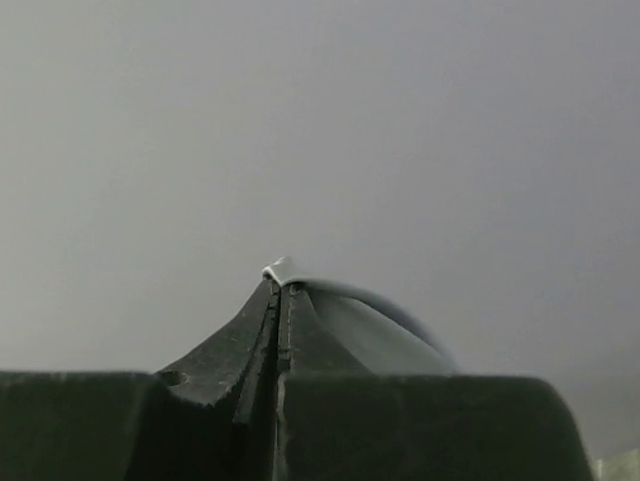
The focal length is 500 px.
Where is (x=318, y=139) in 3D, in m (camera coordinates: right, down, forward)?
(-0.002, -0.098, 0.483)

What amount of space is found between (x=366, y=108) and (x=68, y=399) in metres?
0.45

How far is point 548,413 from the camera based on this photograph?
0.03m

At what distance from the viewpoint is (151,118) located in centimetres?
48.9

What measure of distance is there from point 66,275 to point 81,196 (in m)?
0.14

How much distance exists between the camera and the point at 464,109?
449 mm

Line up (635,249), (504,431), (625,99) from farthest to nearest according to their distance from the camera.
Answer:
(635,249) > (625,99) > (504,431)

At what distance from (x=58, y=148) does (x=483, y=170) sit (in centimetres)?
44.3

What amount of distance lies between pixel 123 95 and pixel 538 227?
17.08 inches

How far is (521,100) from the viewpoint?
439mm

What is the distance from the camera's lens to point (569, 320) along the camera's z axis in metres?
0.57

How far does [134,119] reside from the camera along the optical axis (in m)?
0.49

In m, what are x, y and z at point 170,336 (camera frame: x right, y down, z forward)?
(-0.205, 0.130, 0.673)

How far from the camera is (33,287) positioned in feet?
2.16

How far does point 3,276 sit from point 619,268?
0.75 meters

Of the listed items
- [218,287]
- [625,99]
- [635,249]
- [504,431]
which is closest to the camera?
[504,431]

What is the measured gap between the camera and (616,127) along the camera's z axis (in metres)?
0.44

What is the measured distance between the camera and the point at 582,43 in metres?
0.41

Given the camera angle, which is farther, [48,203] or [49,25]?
[48,203]

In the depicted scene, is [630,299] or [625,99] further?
[630,299]

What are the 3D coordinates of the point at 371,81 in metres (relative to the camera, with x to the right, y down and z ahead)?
(0.046, -0.143, 0.446)

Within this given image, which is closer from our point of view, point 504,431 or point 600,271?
point 504,431

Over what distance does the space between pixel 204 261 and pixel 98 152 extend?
170mm
